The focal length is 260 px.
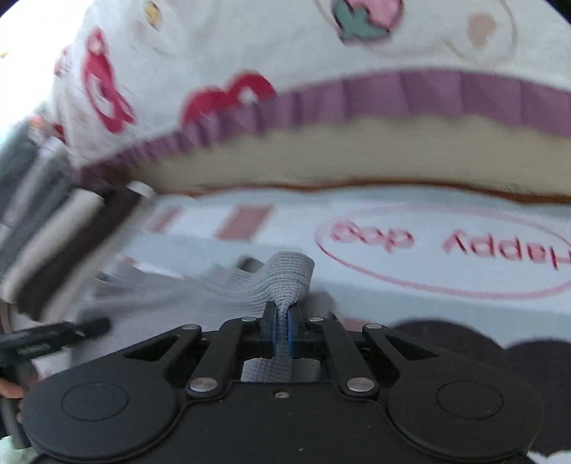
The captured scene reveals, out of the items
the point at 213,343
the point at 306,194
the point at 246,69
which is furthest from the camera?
the point at 306,194

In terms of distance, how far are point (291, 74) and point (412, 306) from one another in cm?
25.2

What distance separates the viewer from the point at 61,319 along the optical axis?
0.36 metres

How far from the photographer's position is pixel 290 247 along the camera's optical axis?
0.28m

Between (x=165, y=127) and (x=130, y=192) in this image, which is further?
(x=130, y=192)

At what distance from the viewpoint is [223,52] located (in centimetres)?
24.7

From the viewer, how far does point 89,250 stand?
15.99 inches

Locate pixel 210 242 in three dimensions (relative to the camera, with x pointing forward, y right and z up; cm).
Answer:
(34.3, -9.3, 0.8)

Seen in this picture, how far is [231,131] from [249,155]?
43 millimetres

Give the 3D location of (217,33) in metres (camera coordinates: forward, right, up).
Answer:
(0.228, -0.074, 0.250)

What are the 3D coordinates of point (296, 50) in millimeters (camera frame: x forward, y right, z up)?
(217, 15, 201)

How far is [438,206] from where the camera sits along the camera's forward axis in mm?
236

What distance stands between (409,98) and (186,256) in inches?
12.74

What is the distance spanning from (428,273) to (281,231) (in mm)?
166

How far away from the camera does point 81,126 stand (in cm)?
50.3

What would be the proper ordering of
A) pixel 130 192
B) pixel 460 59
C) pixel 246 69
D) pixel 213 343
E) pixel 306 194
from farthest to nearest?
pixel 130 192 > pixel 306 194 > pixel 246 69 > pixel 460 59 > pixel 213 343

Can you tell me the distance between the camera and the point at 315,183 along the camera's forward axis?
34.0cm

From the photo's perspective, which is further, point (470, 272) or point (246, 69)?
point (246, 69)

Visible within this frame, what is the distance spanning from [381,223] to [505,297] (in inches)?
5.55

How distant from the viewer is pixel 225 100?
0.987ft

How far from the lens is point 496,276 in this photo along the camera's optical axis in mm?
163

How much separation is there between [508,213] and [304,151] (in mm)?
245

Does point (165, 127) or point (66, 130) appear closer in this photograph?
point (165, 127)
